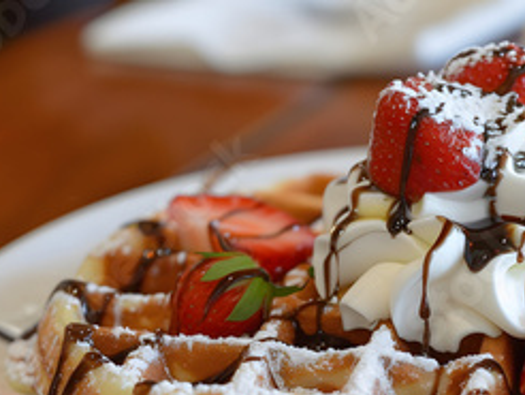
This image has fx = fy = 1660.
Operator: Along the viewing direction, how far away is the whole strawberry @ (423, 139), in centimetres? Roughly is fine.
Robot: 35 centimetres
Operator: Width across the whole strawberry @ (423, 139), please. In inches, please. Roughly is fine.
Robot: 1 inch
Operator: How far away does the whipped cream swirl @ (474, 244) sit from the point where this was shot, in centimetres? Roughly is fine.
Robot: 36 centimetres
